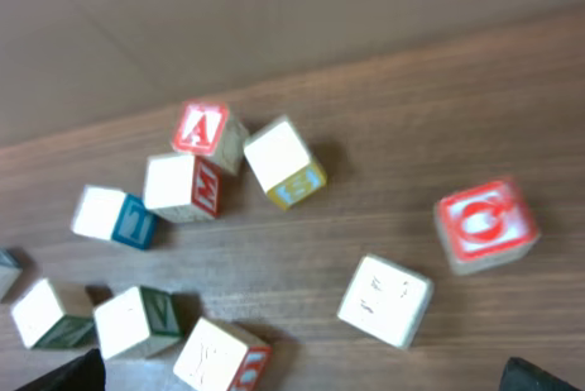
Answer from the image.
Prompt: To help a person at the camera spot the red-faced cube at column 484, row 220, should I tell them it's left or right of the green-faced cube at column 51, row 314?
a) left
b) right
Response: b)

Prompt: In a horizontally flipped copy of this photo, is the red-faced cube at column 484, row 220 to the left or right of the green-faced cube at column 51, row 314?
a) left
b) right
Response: a)

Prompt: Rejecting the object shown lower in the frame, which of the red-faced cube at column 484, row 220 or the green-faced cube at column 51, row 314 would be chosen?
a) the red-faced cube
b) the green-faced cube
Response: a)

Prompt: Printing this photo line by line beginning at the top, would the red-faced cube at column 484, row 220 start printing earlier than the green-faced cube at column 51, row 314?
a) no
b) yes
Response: b)

